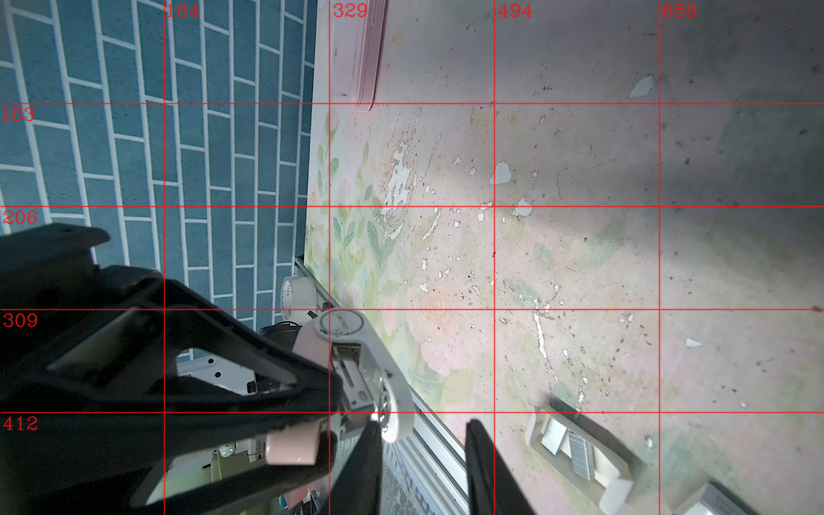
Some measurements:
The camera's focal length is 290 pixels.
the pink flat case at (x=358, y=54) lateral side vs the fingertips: left
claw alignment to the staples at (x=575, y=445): right 11.5 centimetres; down 11.2 centimetres
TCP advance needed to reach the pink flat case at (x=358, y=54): 37.6 centimetres
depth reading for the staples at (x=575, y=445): 20.9 centimetres
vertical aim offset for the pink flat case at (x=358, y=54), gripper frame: up 14.9 centimetres
